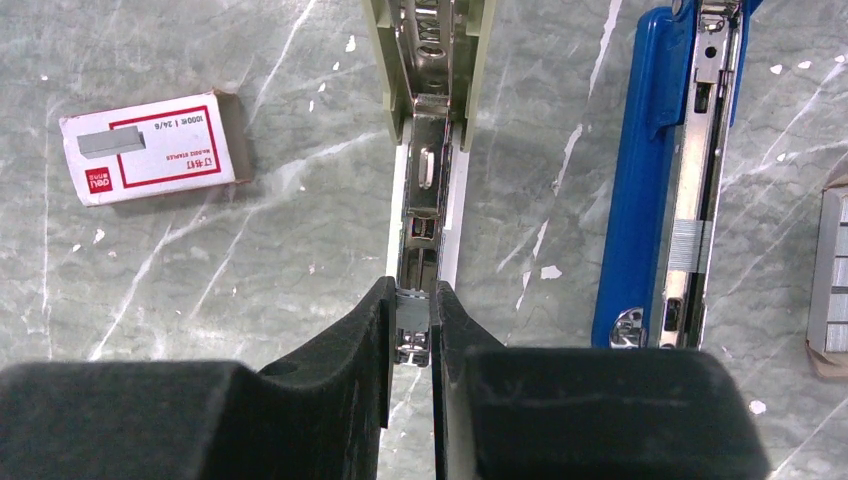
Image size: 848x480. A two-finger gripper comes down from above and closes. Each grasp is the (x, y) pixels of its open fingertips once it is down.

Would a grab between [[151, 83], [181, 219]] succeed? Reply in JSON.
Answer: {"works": true}

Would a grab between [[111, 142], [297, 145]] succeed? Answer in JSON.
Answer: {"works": false, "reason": "finger_hits_object"}

